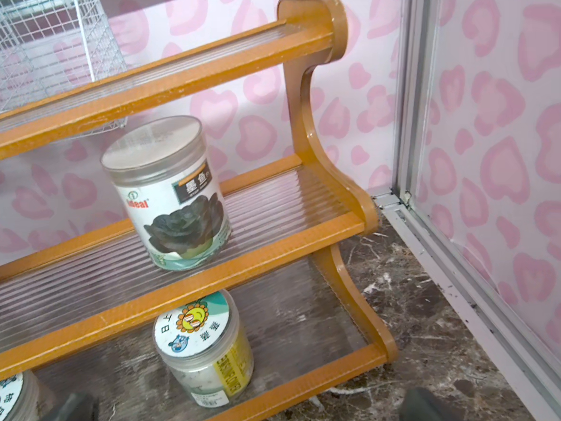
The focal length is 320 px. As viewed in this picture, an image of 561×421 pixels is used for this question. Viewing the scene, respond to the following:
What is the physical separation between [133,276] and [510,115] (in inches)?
17.12

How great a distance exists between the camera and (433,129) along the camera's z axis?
0.532m

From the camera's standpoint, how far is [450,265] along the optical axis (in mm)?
459

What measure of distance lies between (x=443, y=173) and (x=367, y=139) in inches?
5.01

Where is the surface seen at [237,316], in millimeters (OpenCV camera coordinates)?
(-44, 99, 311)

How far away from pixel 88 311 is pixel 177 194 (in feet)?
0.425

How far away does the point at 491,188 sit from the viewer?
443 millimetres

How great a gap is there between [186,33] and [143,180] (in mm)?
304

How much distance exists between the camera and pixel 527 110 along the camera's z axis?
373mm

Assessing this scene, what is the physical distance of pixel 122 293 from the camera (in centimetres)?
26.8

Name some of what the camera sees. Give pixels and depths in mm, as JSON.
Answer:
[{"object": "orange-brown shelf", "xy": [186, 281], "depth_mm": 261}]

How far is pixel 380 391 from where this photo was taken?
1.090 ft

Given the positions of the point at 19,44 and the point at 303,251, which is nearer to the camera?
the point at 303,251

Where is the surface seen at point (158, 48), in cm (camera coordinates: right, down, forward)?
(-17.3, -21.3, 44.3)

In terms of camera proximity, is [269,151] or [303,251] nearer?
[303,251]

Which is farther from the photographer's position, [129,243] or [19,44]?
[19,44]

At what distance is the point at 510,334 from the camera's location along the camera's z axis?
0.381 metres

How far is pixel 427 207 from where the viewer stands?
0.590 m
